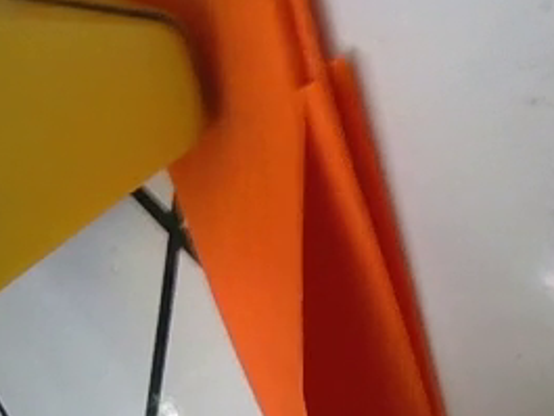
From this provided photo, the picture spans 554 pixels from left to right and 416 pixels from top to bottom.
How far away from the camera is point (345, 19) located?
9.2cm

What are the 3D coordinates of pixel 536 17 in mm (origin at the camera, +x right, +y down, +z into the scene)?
(23, -16, 71)

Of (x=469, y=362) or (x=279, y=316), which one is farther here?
(x=279, y=316)

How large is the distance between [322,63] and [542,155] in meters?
0.03

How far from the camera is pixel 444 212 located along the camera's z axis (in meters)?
0.08

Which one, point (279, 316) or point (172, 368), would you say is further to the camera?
point (172, 368)

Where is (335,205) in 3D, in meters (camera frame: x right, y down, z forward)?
(0.006, 0.000, 0.091)

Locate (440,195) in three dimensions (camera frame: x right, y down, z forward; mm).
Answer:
(17, -1, 84)

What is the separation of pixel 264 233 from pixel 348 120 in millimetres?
20

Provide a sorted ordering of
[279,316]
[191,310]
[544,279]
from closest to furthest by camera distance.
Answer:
[544,279] → [279,316] → [191,310]

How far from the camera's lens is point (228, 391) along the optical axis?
0.410 ft

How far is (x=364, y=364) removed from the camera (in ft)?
0.29

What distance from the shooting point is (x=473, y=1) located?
7.7 cm

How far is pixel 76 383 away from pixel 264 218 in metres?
0.09

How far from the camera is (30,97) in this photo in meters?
0.09

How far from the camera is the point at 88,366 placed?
170mm

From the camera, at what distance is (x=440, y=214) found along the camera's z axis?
84 millimetres

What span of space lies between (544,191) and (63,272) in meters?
0.12

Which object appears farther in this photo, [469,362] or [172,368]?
[172,368]

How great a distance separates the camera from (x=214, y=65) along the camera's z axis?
0.348 ft

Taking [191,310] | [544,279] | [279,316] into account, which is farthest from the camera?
[191,310]

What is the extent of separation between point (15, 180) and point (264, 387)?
4.3cm
